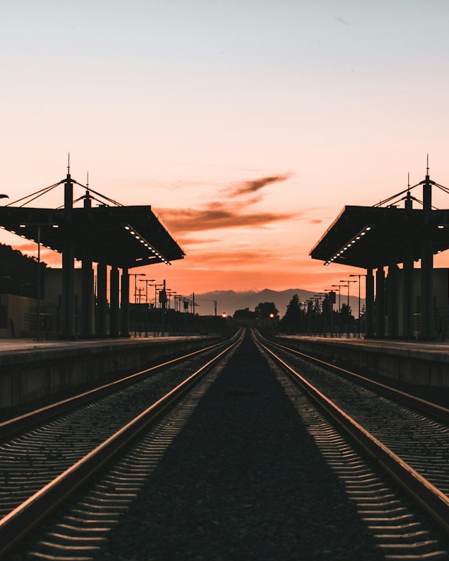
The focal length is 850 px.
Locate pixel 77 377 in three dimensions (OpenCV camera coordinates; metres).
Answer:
(-5.14, 3.42, 29.86)

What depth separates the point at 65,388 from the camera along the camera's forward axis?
27.3 metres

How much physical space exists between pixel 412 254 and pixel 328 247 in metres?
8.38

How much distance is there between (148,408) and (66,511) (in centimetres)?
1061

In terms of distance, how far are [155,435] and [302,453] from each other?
9.96 feet

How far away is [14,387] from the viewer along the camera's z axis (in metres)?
21.2

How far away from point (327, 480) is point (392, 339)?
63918mm

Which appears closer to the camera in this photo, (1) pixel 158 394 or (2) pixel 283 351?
(1) pixel 158 394

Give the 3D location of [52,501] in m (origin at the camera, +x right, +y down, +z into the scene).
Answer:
(-1.59, 2.05, 7.82)

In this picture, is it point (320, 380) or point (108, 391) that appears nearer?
point (108, 391)

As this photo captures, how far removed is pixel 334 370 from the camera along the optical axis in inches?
1551

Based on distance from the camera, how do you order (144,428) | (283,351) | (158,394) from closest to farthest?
(144,428)
(158,394)
(283,351)

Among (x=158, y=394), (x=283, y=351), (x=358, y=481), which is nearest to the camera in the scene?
(x=358, y=481)

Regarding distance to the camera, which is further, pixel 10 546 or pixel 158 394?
pixel 158 394

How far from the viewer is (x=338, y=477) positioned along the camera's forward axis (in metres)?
9.73

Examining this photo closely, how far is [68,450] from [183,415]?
5.42m

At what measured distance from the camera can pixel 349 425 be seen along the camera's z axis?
14442 mm

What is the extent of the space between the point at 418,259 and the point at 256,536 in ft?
194

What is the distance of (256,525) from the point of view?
7305 millimetres

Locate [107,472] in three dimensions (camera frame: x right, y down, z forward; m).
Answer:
(-1.40, 2.29, 10.08)

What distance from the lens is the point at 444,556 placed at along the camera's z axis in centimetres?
609

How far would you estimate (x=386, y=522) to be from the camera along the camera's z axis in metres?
7.35

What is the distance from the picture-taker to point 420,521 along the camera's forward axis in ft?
23.8
